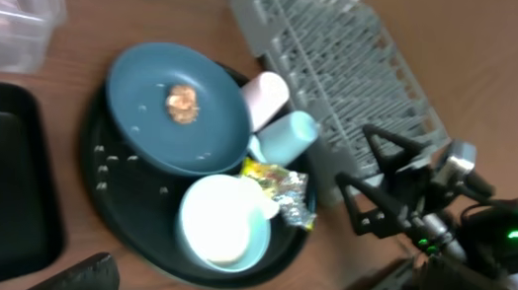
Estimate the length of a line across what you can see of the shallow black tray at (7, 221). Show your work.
Actual span ≈ 18.0 cm
Edges: (8, 85), (8, 277)
Apparent span = 277 − 85 = 192 px
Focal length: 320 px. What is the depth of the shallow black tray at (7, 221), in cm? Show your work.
Depth = focal length × actual span ÷ apparent span = 320 × 18.0 ÷ 192 = 30.0 cm
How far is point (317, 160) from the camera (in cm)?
57.4
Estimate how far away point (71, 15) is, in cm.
43.6
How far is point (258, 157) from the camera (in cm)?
52.0
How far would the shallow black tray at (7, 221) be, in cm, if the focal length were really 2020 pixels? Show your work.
Depth = focal length × actual span ÷ apparent span = 2020 × 18.0 ÷ 192 = 189.4 cm
